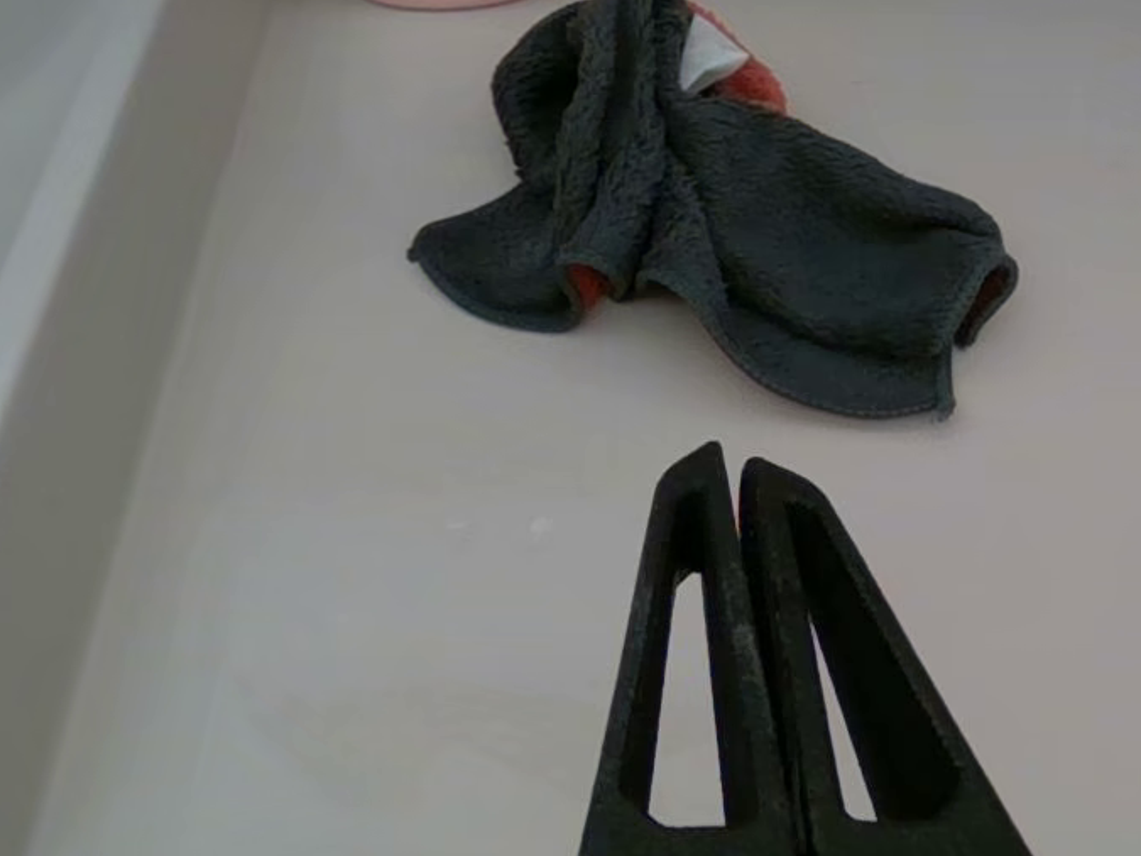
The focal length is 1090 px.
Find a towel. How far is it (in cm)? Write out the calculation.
Location: (731, 207)
Opposite edges: (494, 107), (961, 348)
Span in pixels = √((961 − 494)² + (348 − 107)²) = 526 px
True span ≈ 16.7 cm
Distance from the camera = focal length × true span ÷ span in pixels = 1090 × 16.7 ÷ 526 = 34.6 cm
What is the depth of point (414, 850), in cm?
25.6
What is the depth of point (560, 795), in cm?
26.4
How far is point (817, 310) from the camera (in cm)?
32.6
